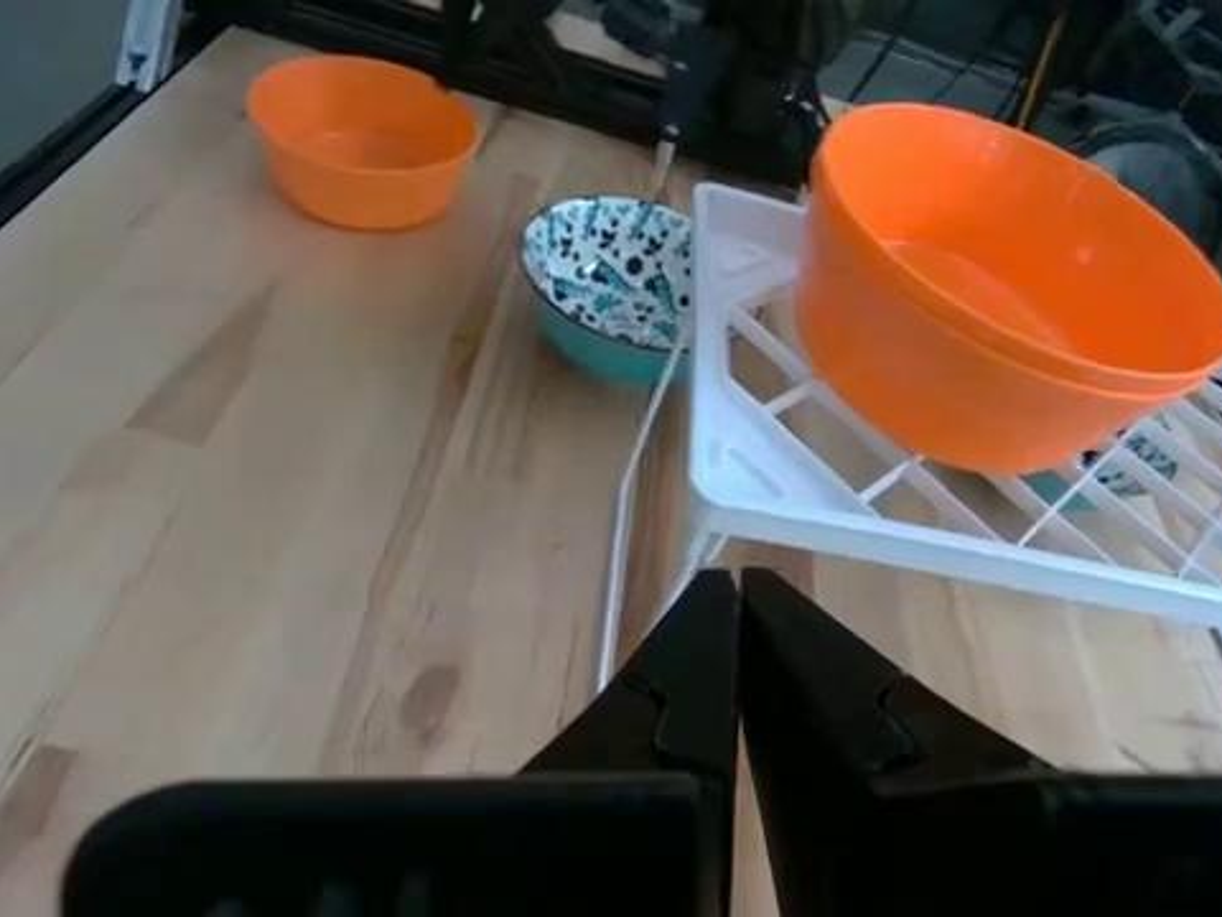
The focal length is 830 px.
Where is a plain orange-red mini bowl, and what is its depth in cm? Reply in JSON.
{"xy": [362, 126], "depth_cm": 50.0}
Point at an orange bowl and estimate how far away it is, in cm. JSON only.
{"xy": [996, 243], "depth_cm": 26.8}
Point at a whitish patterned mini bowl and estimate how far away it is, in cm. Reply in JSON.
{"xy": [607, 255], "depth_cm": 45.5}
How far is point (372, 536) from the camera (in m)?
0.34
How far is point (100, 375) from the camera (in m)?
0.35
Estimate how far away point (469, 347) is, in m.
0.42
